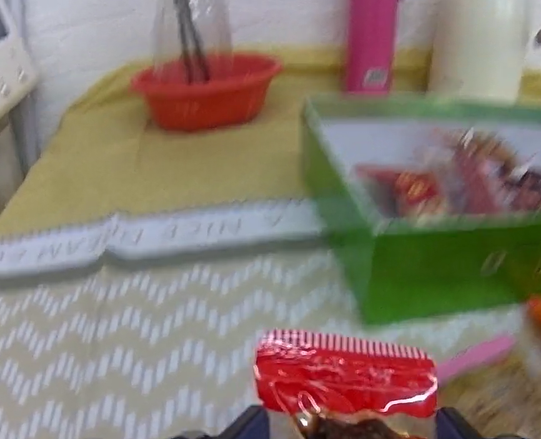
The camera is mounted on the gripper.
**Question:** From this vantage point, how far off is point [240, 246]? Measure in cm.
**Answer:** The distance between the lens and point [240, 246] is 33.4 cm.

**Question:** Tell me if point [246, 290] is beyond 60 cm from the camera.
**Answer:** no

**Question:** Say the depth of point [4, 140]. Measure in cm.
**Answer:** The range from the camera to point [4, 140] is 60.8 cm.

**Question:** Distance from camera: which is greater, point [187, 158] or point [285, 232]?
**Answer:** Looking at point [187, 158] and point [285, 232], the one further back is point [187, 158].

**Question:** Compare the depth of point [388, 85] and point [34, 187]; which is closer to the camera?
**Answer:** Of point [34, 187] and point [388, 85], the one nearer the lens is point [34, 187].

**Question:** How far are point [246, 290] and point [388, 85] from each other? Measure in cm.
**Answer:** Point [388, 85] lies at a distance from point [246, 290] of about 43.0 cm.

